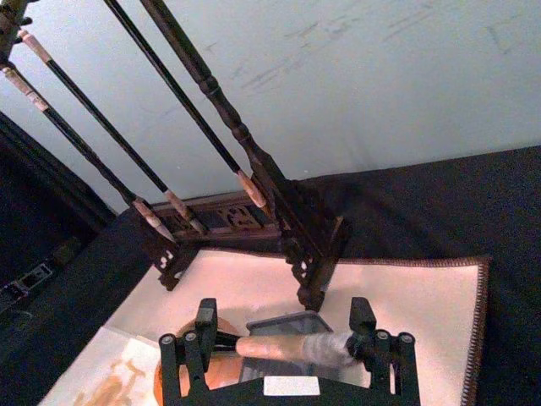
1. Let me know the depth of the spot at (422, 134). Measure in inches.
around 14 inches
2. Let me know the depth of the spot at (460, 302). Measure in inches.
around 9 inches
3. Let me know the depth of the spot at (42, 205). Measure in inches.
around 38 inches
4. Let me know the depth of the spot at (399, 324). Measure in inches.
around 9 inches
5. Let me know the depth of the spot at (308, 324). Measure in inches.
around 9 inches
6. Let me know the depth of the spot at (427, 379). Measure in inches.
around 8 inches
